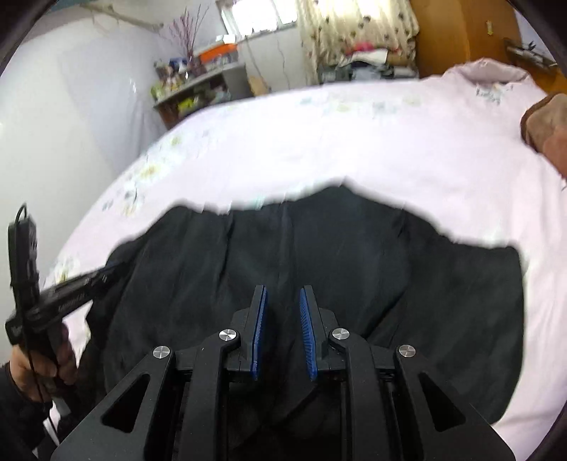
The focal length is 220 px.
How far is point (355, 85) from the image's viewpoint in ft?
2.380

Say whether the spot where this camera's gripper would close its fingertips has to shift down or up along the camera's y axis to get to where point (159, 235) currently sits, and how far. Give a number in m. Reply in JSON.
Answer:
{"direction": "up", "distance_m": 0.039}

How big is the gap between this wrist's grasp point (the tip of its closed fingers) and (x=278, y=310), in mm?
12

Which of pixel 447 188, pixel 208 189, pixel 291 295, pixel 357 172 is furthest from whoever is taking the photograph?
pixel 208 189

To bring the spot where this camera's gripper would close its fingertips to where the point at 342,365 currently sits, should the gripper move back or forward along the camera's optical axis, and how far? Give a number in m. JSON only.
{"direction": "back", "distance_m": 0.065}

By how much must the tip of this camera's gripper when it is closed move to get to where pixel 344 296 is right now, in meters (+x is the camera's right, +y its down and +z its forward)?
(0.039, 0.001, 0.003)

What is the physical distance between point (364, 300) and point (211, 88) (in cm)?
184.8

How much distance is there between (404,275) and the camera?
0.427 ft

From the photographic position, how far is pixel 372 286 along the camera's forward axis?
0.427 ft

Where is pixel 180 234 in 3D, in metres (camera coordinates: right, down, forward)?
(-0.107, -0.004, 0.214)

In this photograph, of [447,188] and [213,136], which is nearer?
[447,188]

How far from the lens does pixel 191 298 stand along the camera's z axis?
15.8cm

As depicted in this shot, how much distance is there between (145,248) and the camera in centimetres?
20.8

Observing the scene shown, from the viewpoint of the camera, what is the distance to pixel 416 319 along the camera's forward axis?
11.3 cm

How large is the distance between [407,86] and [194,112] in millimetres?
1487

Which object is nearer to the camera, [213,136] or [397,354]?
[397,354]

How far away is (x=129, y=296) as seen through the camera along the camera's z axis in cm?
16.7

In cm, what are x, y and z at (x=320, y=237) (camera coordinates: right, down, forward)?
(3.0, 0.0, 16.9)

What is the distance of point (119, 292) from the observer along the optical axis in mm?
174

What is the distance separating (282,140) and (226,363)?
468 millimetres

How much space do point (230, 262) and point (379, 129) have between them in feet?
1.384

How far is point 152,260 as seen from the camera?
0.637 ft

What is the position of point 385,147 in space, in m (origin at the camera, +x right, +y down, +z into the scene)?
(0.189, -0.164, 0.341)

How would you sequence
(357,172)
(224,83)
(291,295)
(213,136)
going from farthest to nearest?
(224,83), (213,136), (357,172), (291,295)

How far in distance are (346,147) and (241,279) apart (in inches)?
12.82

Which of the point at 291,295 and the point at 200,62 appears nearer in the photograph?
the point at 291,295

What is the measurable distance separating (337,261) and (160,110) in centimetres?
193.1
